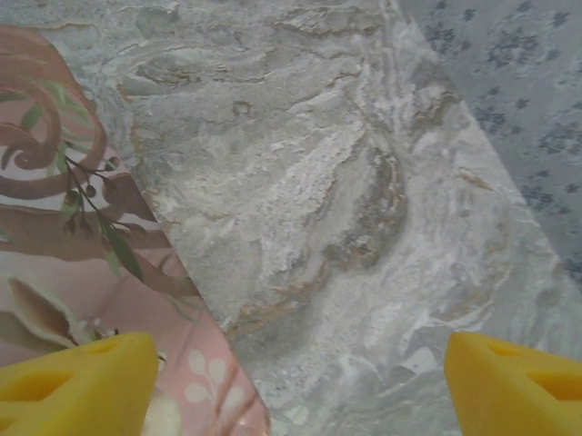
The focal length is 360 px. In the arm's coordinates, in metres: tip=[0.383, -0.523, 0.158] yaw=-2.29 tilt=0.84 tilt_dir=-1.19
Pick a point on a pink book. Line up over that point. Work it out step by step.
Pink book: at (64, 272)
Going straight down, the gripper lands at: (242, 343)
Offset right in the image ≈ -0.061 m
Offset up in the image ≈ 0.022 m
Image right, in the arm's axes = (cos(yaw), sin(yaw)) = (cos(-2.29), sin(-2.29)) = (-0.659, -0.752)
Image up, in the arm's axes = (-sin(yaw), cos(yaw)) = (0.752, -0.659)
Move = offset right × image right + offset up × image up = -0.061 × (-0.659, -0.752) + 0.022 × (0.752, -0.659) = (0.057, 0.031) m
Goal = tip + move = (0.383, -0.523) + (0.057, 0.031) = (0.440, -0.492) m
Distance to move = √(0.057² + 0.031²) = 0.065 m
Lined up to begin with (within 0.02 m)? 0.065 ≥ 0.02, so no
